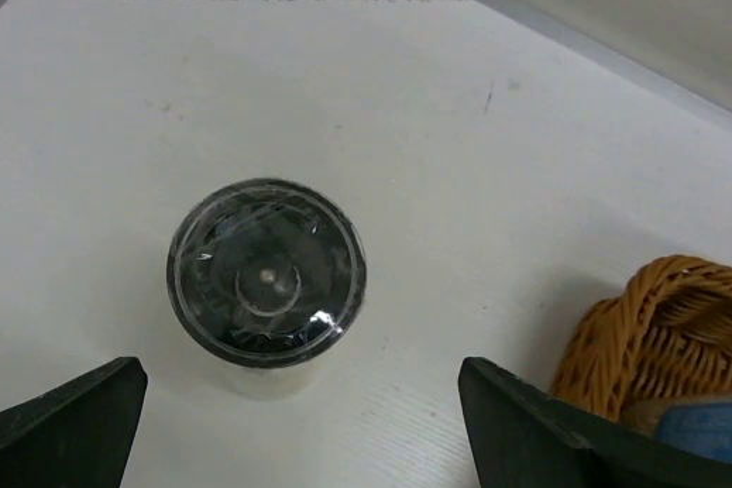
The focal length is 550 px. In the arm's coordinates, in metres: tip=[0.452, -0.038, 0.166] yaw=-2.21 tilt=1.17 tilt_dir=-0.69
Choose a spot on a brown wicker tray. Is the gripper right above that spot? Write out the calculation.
Brown wicker tray: at (691, 323)
Where the gripper would land: (274, 419)
Gap right in the picture ≈ 0.223 m
Gap up in the picture ≈ 0.049 m
Picture right, in the arm's axes = (cos(yaw), sin(yaw)) = (cos(-2.21), sin(-2.21)) = (-0.597, -0.803)
Picture up, in the arm's axes = (-sin(yaw), cos(yaw)) = (0.803, -0.597)
Move = gap right × picture right + gap up × picture up = 0.223 × (-0.597, -0.803) + 0.049 × (0.803, -0.597) = (-0.094, -0.208) m
Target = tip + move = (0.452, -0.038) + (-0.094, -0.208) = (0.358, -0.246) m
Distance to move = √((-0.094)² + (-0.208)²) = 0.228 m
Lined up (within 0.02 m)? 0.228 ≥ 0.02, so no
